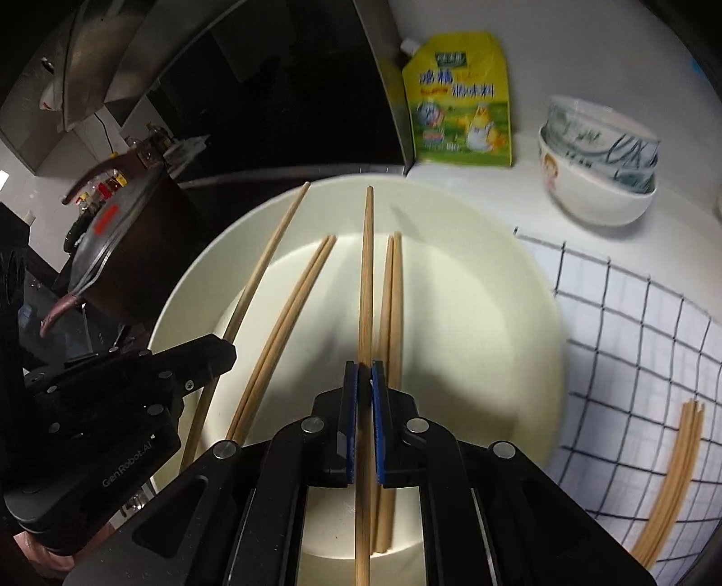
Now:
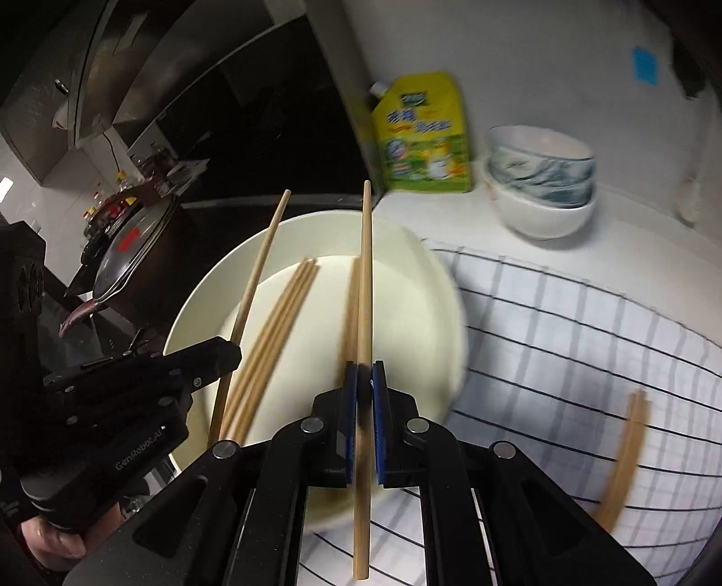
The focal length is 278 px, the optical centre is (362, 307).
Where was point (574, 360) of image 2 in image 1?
[637, 366]
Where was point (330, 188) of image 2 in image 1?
[348, 158]
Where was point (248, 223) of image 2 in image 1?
[252, 199]
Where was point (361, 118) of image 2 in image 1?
[389, 78]
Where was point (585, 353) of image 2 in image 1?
[649, 359]
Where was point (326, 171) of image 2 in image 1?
[346, 137]
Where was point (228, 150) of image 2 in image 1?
[229, 119]
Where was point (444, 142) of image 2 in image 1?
[485, 109]
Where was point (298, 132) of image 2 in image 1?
[313, 91]
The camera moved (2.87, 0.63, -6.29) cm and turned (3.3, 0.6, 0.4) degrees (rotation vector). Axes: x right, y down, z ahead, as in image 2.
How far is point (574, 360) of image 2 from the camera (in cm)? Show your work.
In image 1: (637, 366)
Lens distortion: too large to triangulate
Depth: about 19.6 cm
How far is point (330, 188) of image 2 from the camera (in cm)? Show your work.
In image 1: (348, 158)
Lens distortion: too large to triangulate
Depth: about 41.4 cm
